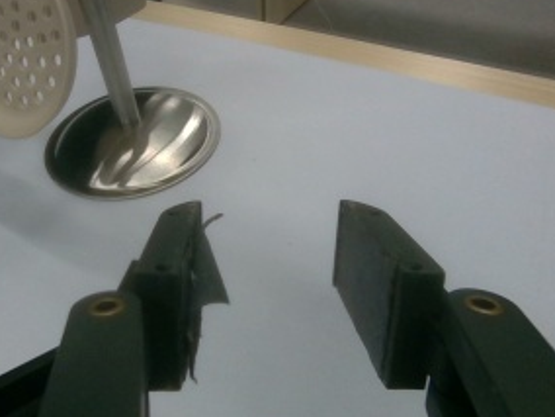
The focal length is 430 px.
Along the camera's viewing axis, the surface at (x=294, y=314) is 245 millimetres out.
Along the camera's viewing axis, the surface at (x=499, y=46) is 1767 millimetres out.
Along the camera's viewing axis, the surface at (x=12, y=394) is 59 millimetres out.
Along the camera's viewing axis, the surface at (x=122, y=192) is 304 millimetres out.
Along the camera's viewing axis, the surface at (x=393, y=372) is 79 millimetres out.
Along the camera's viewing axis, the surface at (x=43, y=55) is 237 millimetres out.
